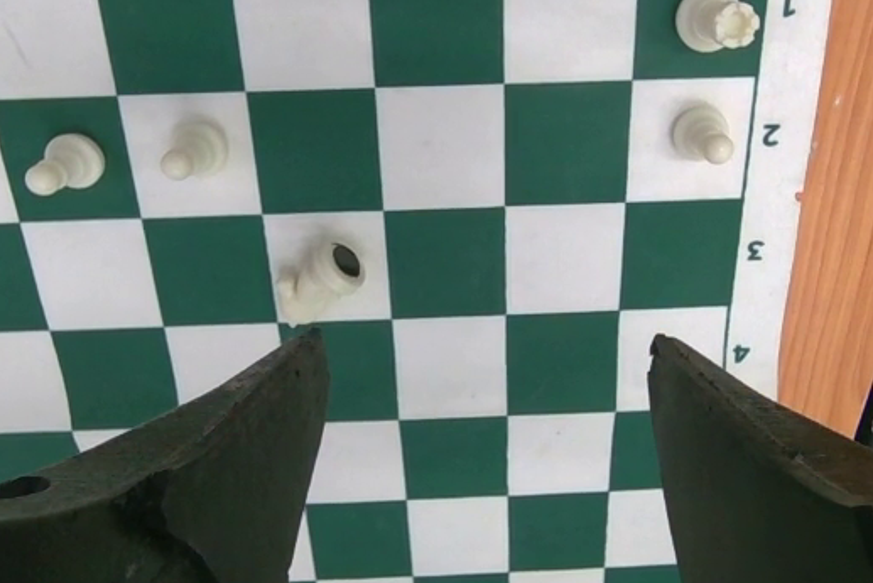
For the fingers to line up with the board at [414, 27], the hand should shift 2.1 centimetres left.
In the gripper's forward direction, the gap from the tips to the board at [414, 27] measures 9.9 centimetres.
